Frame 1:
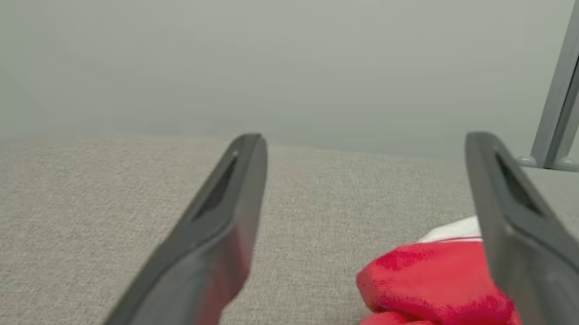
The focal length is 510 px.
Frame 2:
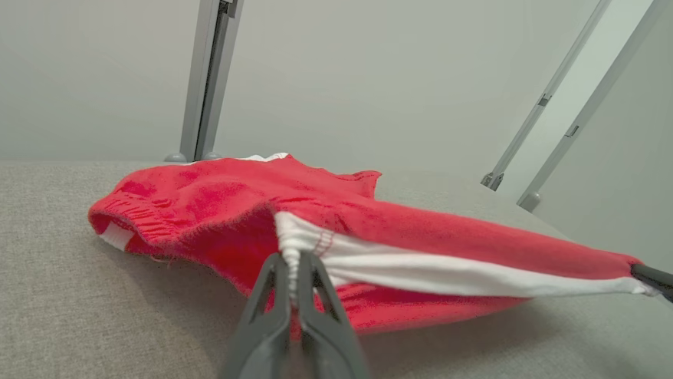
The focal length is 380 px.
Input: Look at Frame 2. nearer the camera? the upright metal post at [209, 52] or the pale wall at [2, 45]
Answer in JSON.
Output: {"estimate": "pale wall"}
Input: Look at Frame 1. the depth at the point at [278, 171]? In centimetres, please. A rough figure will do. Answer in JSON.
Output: {"estimate_cm": 43}
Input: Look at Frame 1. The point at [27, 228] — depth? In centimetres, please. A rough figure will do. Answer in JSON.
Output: {"estimate_cm": 36}
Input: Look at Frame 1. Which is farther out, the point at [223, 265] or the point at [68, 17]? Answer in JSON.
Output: {"estimate": "point at [68, 17]"}
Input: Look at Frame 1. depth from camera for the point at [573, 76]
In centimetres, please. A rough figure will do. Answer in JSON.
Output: {"estimate_cm": 66}
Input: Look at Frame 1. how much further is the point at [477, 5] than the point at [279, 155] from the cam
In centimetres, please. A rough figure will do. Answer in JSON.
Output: {"estimate_cm": 16}
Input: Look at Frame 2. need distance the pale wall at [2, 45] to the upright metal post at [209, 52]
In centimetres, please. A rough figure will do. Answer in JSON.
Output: {"estimate_cm": 26}
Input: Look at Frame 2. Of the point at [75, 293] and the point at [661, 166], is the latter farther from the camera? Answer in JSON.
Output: {"estimate": true}
